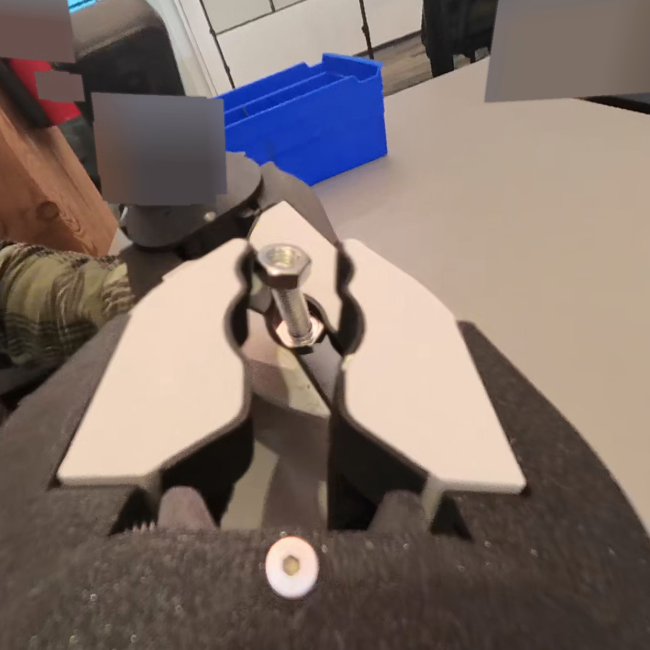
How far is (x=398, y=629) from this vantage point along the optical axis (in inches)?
1.95

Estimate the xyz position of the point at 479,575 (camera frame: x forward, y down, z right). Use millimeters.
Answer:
(54, 28, 17)

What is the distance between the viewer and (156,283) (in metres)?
0.179

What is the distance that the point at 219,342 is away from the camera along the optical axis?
0.086 meters

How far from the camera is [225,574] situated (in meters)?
0.051

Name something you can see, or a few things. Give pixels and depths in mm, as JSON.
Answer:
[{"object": "bolt", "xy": [290, 300], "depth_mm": 142}, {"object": "nut", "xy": [285, 333], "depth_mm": 161}]

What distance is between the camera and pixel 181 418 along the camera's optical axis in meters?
0.071

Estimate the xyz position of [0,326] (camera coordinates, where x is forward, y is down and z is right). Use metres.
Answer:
(0.350, -0.001, -0.286)

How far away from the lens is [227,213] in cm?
19.1

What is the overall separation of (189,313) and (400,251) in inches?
11.02

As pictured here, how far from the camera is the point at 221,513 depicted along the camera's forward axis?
0.734ft

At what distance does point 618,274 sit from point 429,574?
281mm

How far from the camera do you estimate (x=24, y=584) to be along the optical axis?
52 mm

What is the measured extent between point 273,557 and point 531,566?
0.107ft
